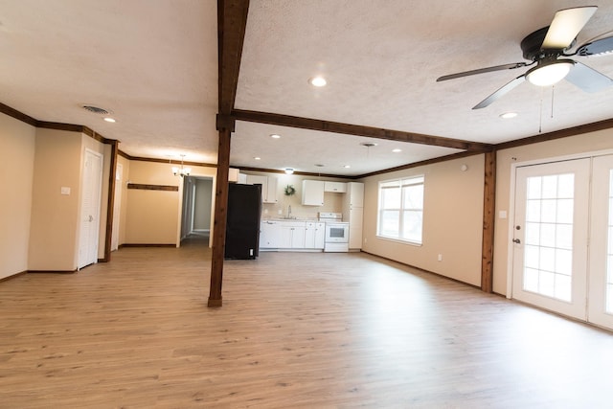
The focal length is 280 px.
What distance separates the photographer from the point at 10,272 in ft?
13.2

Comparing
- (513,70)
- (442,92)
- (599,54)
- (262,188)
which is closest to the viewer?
(599,54)

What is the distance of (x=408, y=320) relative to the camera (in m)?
3.24

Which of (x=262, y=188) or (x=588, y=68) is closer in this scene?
(x=588, y=68)

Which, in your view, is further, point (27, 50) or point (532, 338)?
point (532, 338)

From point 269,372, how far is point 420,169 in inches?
215

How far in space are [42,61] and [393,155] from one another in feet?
17.1

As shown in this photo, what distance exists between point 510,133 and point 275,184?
222 inches

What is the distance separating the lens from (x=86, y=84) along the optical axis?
2924 mm

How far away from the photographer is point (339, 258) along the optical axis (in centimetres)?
729

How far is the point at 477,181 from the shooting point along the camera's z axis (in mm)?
4887

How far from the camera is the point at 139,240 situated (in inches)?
295

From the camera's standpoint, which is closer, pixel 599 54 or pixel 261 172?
pixel 599 54

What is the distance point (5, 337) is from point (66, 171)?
2.95m

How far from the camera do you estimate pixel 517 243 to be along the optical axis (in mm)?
4227

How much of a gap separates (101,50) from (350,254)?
6979 mm

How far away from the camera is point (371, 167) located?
7234 millimetres

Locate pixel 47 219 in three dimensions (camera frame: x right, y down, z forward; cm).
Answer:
(-407, 24, 445)

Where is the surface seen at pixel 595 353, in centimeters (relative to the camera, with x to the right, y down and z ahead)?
(264, 137, 259)

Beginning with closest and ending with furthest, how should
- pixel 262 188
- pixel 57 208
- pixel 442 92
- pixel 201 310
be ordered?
pixel 442 92 → pixel 201 310 → pixel 57 208 → pixel 262 188

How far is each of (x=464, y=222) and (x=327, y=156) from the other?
2916 mm

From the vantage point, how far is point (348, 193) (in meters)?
8.64

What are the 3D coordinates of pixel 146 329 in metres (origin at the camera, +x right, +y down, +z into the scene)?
(-1.54, 1.20, 2.73)
